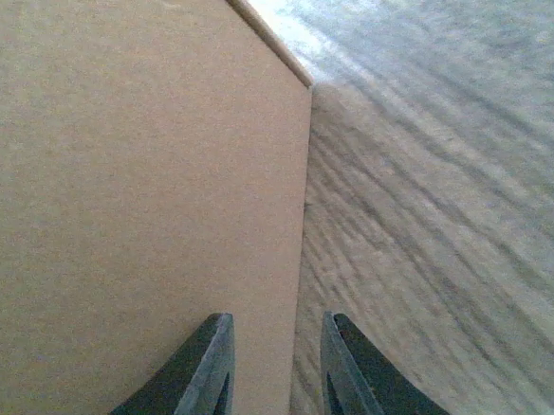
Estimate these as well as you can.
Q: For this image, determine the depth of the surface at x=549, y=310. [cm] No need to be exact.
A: 9 cm
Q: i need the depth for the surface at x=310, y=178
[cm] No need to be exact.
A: 16 cm
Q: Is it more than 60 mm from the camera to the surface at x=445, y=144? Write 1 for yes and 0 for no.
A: 1
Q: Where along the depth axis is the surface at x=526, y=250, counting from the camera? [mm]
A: 98 mm
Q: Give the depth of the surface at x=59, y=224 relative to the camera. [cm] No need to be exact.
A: 6 cm
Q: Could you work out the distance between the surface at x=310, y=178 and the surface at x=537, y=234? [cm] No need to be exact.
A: 8 cm
